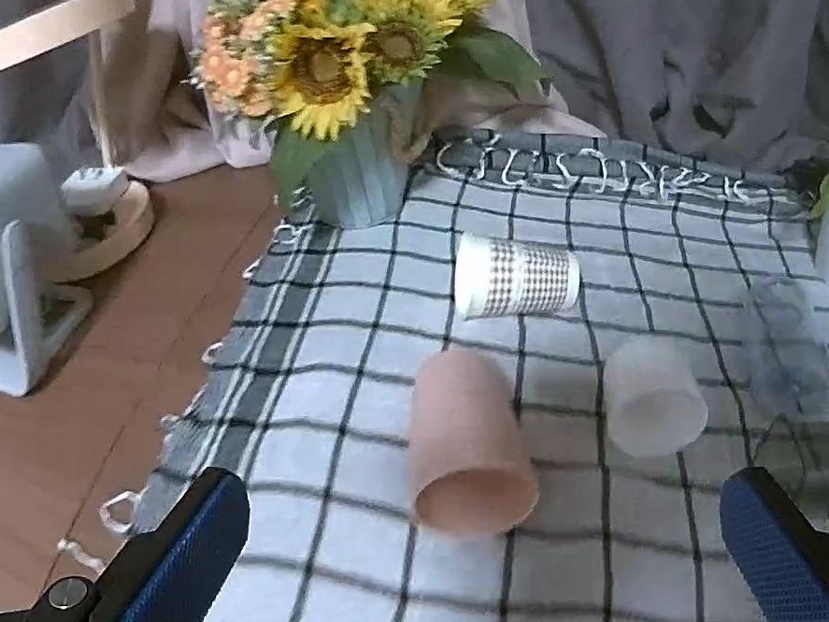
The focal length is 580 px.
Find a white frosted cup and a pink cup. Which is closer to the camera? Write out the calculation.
White frosted cup: pixel (654, 399), depth ≈ 35.6 cm
Pink cup: pixel (467, 446), depth ≈ 30.5 cm
Compare the depths: 30.5 < 35.6
Answer: pink cup
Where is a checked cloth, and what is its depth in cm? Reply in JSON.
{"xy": [491, 610], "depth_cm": 29.9}
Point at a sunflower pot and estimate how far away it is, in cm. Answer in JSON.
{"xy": [350, 95], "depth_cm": 41.4}
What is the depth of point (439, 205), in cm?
62.5
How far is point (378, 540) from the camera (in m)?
0.330
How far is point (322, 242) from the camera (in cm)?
56.5
